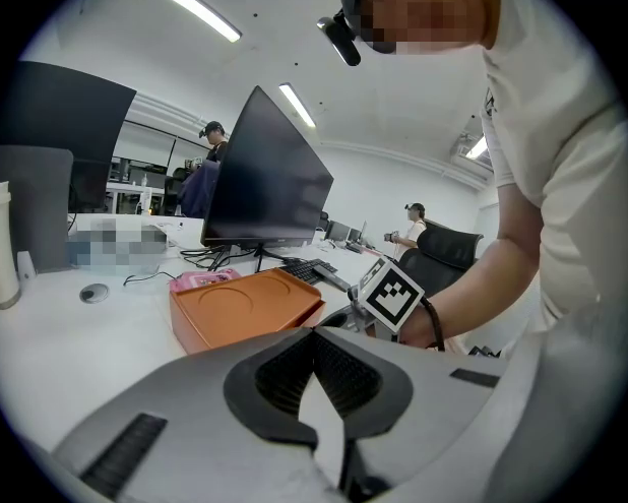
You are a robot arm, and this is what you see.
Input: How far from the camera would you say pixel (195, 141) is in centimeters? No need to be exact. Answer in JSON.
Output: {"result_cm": 229}
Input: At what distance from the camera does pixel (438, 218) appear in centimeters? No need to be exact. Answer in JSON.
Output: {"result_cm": 283}
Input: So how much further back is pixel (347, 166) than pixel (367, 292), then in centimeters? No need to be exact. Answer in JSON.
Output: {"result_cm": 323}
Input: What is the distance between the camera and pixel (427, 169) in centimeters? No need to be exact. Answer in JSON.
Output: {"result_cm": 277}
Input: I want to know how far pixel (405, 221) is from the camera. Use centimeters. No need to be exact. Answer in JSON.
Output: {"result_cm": 309}
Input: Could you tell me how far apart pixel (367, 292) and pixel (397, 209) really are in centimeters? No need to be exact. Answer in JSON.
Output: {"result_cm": 359}
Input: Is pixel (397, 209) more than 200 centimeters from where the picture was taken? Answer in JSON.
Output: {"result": true}
